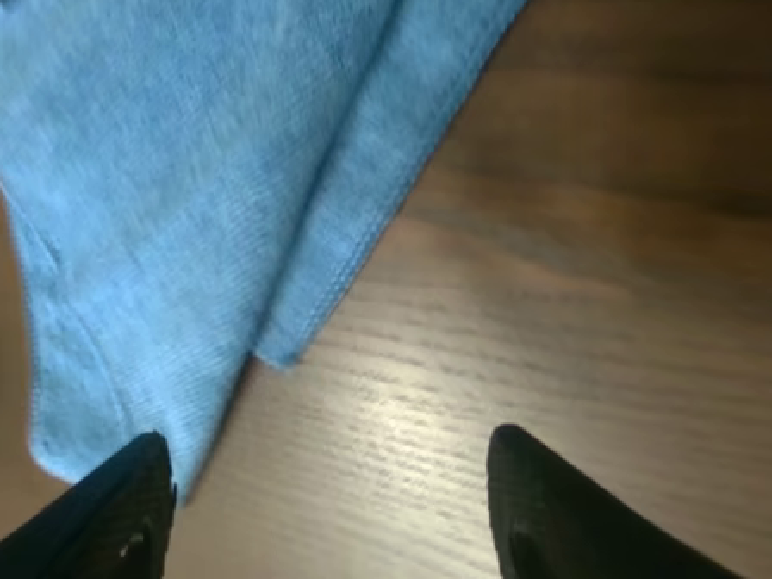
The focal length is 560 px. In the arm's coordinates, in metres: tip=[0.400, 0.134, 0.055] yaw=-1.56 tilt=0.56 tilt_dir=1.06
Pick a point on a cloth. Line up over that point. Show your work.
Cloth: at (214, 97)
Where the gripper would land: (432, 363)
Error right in the image ≈ -0.059 m
Error up in the image ≈ 0.070 m
Image right, in the arm's axes = (cos(yaw), sin(yaw)) = (cos(-1.56), sin(-1.56)) = (0.011, -1.000)
Image up, in the arm's axes = (-sin(yaw), cos(yaw)) = (1.000, 0.011)
Move = error right · image right + error up · image up = -0.059 · (0.011, -1.000) + 0.070 · (1.000, 0.011) = (0.069, 0.060) m
New position = tip + move = (0.400, 0.134) + (0.069, 0.060) = (0.469, 0.194) m
Length of the move = √(0.069² + 0.060²) = 0.091 m
Lined up before the move (within 0.02 m)? 0.091 ≥ 0.02, so no
